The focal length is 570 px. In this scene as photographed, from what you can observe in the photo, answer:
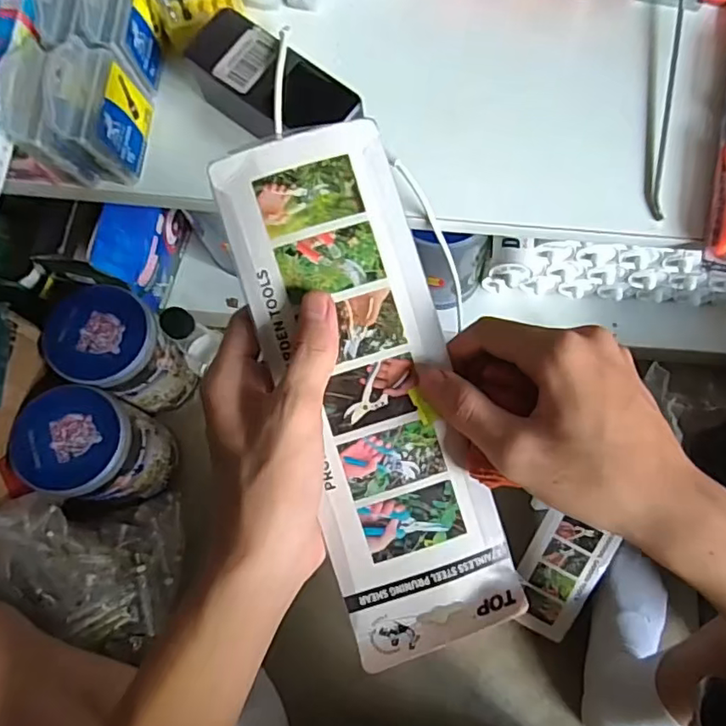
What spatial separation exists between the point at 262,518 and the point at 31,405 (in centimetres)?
50.5

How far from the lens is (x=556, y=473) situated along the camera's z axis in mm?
234

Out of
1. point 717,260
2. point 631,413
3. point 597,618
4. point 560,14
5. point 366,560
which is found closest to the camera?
point 631,413

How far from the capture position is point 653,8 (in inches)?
18.78

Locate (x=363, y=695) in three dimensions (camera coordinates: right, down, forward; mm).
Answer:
(2, 388, 641)

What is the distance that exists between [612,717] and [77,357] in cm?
69.2

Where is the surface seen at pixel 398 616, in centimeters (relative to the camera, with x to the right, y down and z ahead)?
(1.9, 13.1, 28.4)

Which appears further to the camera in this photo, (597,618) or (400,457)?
(597,618)

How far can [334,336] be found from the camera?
282mm

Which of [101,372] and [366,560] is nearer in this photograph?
[366,560]

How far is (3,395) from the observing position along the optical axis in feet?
2.04

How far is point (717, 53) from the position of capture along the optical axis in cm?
46.3

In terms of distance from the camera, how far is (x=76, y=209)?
26.45 inches

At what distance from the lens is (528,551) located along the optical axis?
25.85 inches

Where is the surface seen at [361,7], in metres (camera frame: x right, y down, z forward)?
(0.003, -0.308, 0.525)

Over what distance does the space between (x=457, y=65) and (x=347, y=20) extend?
10.6cm

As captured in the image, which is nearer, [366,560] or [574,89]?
[366,560]

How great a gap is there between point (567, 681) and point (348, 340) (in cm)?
58.1

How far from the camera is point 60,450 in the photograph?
630mm

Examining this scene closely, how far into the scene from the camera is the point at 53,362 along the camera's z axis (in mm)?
670

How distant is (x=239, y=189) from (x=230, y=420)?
0.380 ft

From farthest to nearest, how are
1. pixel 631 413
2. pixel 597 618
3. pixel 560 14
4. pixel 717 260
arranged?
1. pixel 597 618
2. pixel 560 14
3. pixel 717 260
4. pixel 631 413

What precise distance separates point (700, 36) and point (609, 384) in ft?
1.33
